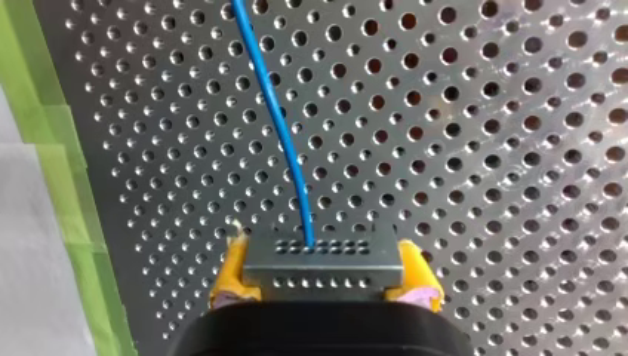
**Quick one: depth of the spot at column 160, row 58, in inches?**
11.0 inches

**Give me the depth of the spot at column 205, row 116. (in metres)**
0.287 metres

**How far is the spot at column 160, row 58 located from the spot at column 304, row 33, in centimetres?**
9.4 centimetres

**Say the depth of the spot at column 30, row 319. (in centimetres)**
41.6 centimetres

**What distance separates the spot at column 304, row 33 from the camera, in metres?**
0.255 metres

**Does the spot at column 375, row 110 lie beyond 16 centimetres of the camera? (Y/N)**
Y

